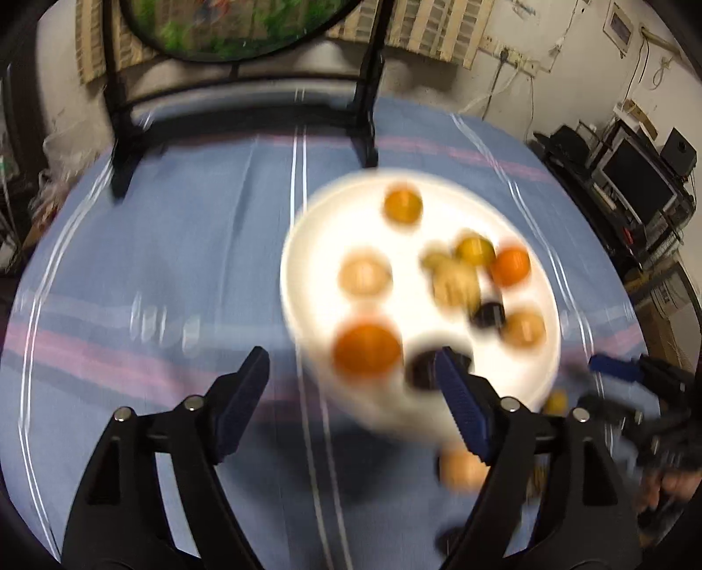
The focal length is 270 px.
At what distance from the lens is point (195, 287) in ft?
0.643

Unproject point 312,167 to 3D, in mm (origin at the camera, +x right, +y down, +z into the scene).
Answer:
(-48, -137, 312)

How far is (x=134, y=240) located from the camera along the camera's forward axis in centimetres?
20.7

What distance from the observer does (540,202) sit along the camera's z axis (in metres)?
0.343

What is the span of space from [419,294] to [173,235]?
0.236 m

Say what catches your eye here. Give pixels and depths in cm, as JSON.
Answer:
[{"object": "blue striped tablecloth", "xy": [198, 246], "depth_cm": 21.7}, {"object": "white plate", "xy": [307, 228], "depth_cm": 21.2}]

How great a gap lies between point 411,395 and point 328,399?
0.058m

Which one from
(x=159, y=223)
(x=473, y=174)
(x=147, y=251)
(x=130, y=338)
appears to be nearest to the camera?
(x=130, y=338)

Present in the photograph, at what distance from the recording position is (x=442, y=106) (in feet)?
2.939

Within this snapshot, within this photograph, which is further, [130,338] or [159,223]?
[159,223]

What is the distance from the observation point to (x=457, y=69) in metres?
0.742

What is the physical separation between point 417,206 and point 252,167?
197mm

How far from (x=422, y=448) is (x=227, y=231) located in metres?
0.243

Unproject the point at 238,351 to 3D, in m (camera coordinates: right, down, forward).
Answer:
(-0.081, 0.053, 0.179)

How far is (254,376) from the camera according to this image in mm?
94

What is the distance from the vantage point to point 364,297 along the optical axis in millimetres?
203

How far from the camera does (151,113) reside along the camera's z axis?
314mm

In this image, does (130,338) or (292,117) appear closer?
(130,338)
